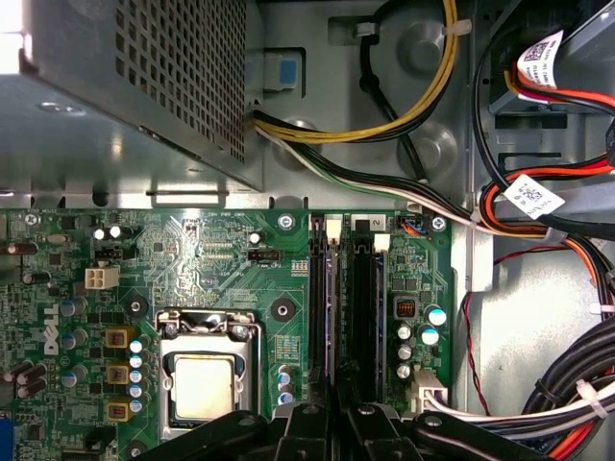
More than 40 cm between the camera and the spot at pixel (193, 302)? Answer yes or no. No
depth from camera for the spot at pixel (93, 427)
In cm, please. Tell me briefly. Estimated at 19.4 cm.
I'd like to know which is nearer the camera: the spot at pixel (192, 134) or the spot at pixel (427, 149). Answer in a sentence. That's the spot at pixel (192, 134).
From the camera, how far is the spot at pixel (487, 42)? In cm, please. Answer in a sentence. The camera is 18.1 cm from the spot at pixel (487, 42).
